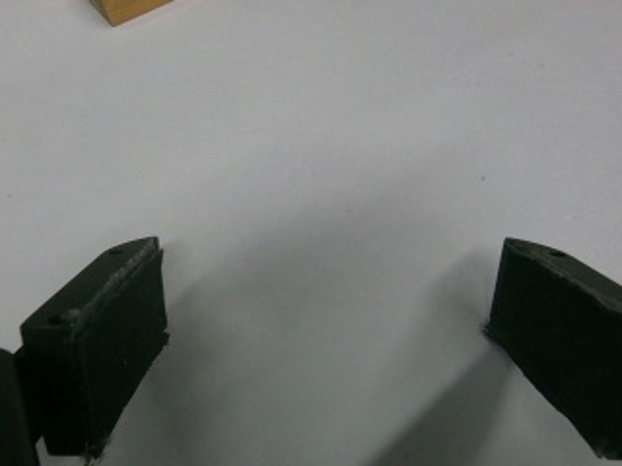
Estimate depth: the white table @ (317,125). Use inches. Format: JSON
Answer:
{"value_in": 6.6}
